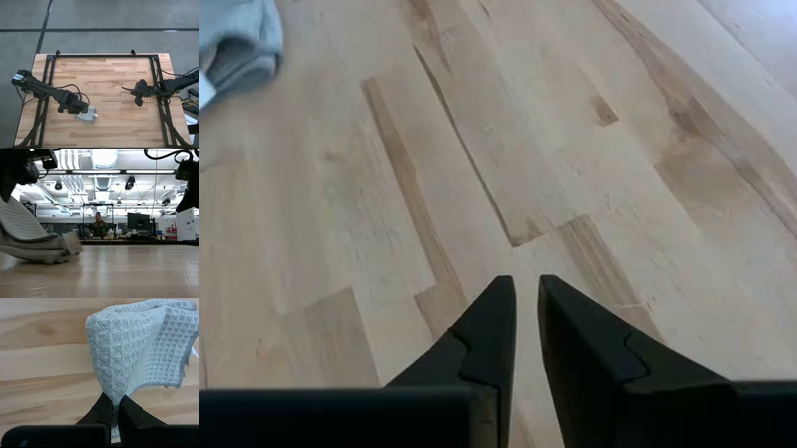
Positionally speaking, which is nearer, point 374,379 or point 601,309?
point 601,309

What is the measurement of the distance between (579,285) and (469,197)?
0.079 meters

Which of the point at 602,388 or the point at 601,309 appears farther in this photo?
the point at 601,309

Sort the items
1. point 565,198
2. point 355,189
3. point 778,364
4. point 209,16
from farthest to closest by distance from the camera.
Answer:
point 209,16 → point 355,189 → point 565,198 → point 778,364

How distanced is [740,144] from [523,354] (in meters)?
0.160

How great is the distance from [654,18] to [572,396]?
0.272 metres

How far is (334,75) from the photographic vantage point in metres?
0.299

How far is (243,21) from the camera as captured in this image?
0.299 m

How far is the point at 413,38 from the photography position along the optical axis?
30.2 centimetres

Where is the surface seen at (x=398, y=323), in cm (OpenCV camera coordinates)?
(-5.1, 5.1, 22.1)

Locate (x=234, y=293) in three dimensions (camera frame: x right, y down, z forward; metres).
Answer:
(-0.149, 0.040, 0.241)

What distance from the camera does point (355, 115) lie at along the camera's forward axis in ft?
0.923

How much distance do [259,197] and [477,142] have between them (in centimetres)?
13.9

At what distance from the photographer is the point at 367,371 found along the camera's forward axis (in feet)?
0.699

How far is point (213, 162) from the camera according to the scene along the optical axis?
0.283m

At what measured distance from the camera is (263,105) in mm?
297

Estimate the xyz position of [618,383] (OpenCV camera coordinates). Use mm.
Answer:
(17, 22, 59)

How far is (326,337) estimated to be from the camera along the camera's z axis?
0.734ft

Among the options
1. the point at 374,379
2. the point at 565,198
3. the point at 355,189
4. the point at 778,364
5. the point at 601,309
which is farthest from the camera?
the point at 355,189

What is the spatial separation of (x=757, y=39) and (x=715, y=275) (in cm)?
15.4

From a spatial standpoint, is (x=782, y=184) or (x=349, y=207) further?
(x=349, y=207)

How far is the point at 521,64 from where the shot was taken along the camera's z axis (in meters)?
0.278

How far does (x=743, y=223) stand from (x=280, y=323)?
9.67 inches
